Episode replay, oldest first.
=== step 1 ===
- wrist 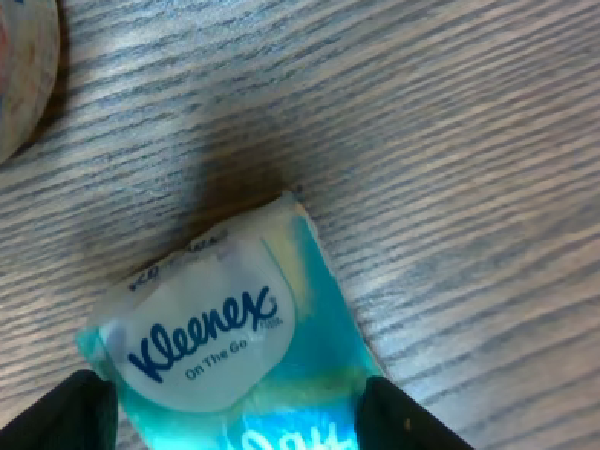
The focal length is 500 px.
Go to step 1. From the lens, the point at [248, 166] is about 11.4 cm away.
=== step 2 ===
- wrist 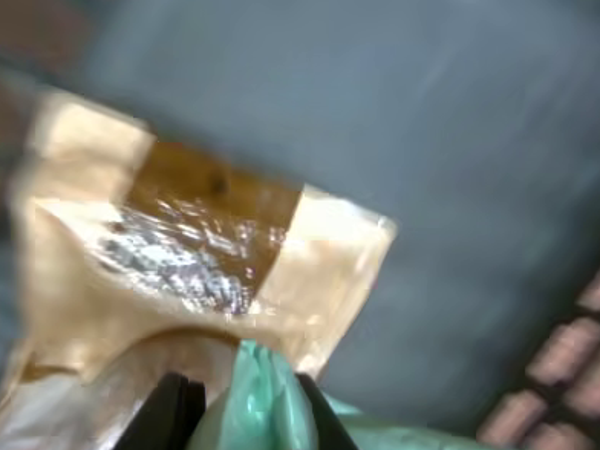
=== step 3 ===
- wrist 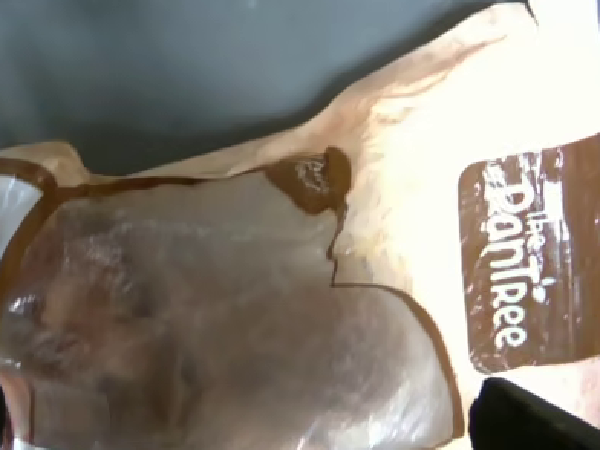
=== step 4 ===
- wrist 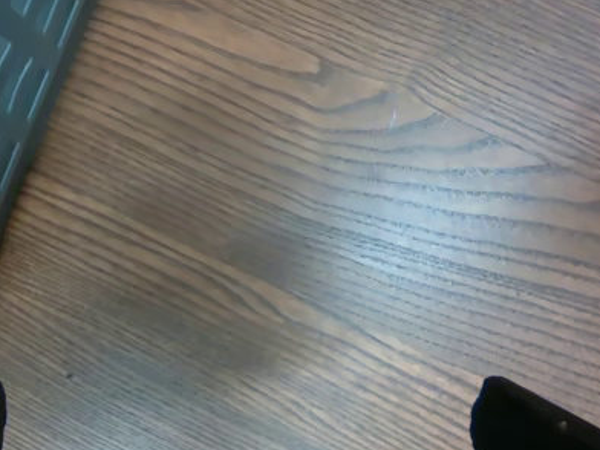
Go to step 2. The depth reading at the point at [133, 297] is 22.5 cm.
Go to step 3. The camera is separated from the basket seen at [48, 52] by 12.7 cm.
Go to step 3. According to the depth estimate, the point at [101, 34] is 13.0 cm from the camera.
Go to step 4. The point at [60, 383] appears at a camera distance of 26.9 cm.
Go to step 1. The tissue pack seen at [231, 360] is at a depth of 9.3 cm.
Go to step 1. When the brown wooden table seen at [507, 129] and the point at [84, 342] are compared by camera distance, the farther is the brown wooden table seen at [507, 129].
